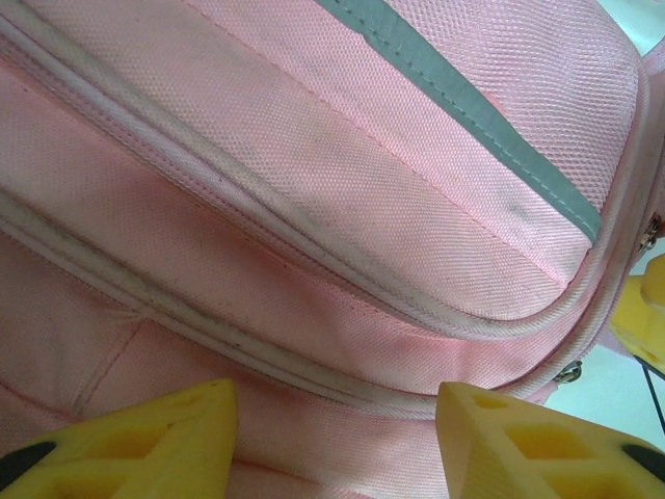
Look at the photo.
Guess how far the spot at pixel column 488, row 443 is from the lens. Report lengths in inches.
About 2.6 inches.
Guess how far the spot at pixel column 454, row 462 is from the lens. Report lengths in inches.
About 3.3 inches.
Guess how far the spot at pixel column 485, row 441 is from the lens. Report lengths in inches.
About 2.7 inches.
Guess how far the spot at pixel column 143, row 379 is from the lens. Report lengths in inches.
About 3.8 inches.
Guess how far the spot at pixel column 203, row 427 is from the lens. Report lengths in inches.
About 2.8 inches.
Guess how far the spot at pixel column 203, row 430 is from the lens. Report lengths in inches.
About 2.8 inches.
